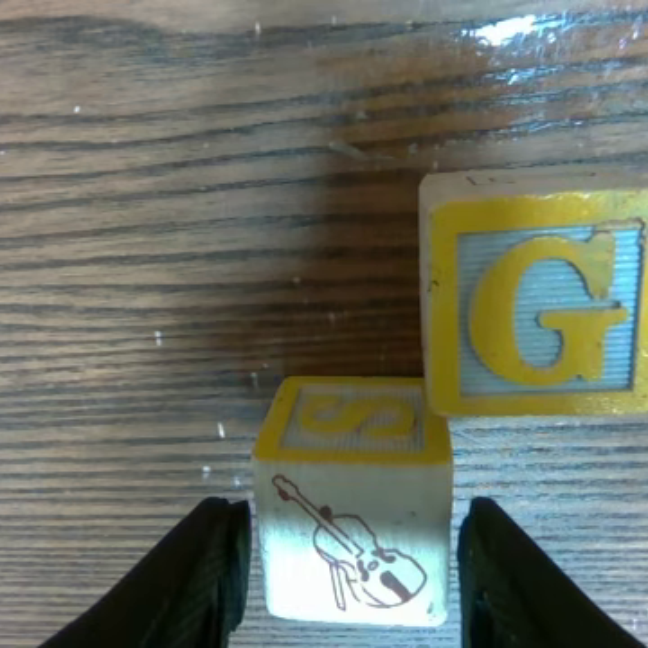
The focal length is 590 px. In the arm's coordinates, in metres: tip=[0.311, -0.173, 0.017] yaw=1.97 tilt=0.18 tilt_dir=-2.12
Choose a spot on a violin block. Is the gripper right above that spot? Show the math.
Violin block: at (353, 447)
Where the gripper would land: (328, 532)
Gap right in the image ~ 0.004 m
Gap up in the image ~ 0.017 m
Image right, in the arm's axes = (cos(yaw), sin(yaw)) = (cos(1.97), sin(1.97)) = (-0.389, 0.921)
Image up, in the arm's axes = (-sin(yaw), cos(yaw)) = (-0.921, -0.389)
Move = gap right * image right + gap up * image up = 0.004 * (-0.389, 0.921) + 0.017 * (-0.921, -0.389) = (-0.017, -0.003) m
Goal = tip + move = (0.311, -0.173) + (-0.017, -0.003) = (0.294, -0.176) m
Length of the move = sqrt((-0.017)**2 + (-0.003)**2) = 0.017 m
Lined up (within 0.02 m)? 0.017 < 0.02, so yes
